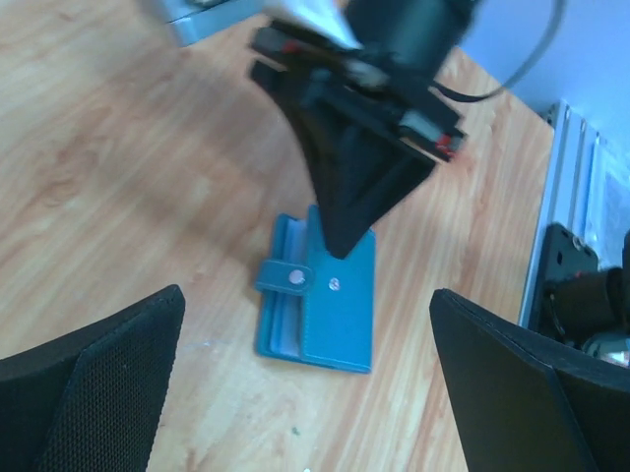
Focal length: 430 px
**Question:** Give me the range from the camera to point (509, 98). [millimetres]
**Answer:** 521

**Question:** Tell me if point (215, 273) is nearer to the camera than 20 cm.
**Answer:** no

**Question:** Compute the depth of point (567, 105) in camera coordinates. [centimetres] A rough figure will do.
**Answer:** 58

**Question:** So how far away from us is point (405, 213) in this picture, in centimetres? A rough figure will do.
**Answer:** 38

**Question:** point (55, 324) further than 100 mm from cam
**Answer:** yes

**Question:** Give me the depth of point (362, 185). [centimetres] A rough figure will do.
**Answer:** 23

